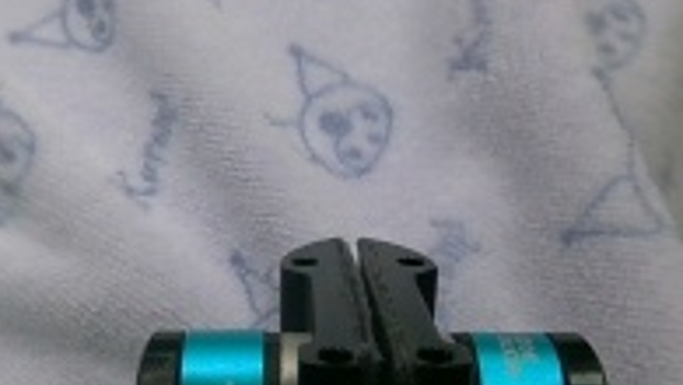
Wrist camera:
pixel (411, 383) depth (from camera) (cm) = 7.7
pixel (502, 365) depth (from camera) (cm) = 8.5
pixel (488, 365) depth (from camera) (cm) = 8.5
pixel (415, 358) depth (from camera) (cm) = 7.8
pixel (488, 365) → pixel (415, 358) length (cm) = 1.1
